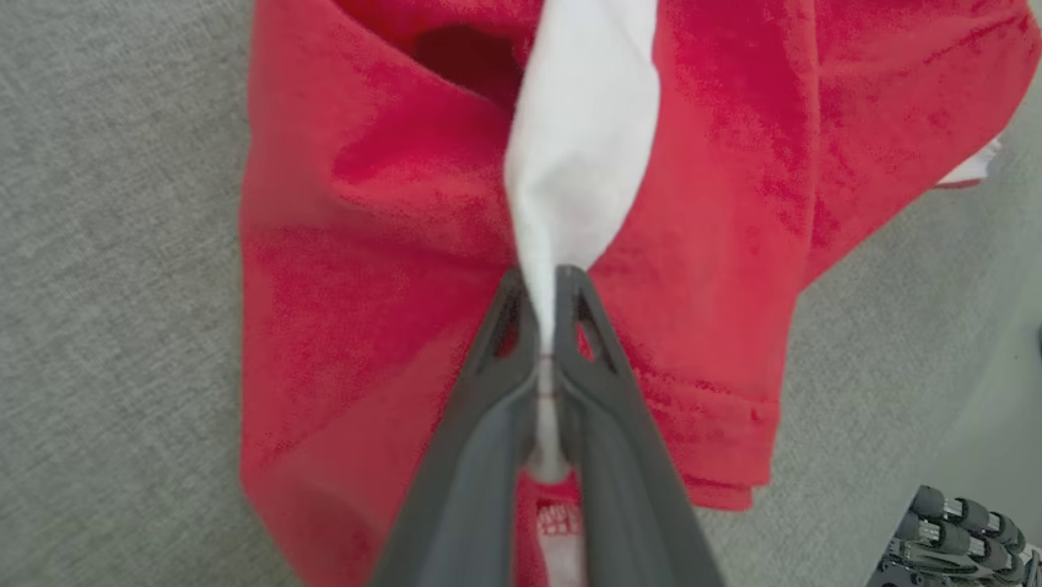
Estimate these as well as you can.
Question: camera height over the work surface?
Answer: 13 centimetres

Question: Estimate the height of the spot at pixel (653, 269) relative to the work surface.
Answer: 4 centimetres

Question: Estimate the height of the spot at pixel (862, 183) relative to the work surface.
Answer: 3 centimetres

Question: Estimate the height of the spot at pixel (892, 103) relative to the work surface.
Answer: 4 centimetres

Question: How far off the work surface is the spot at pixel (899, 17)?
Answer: 4 centimetres

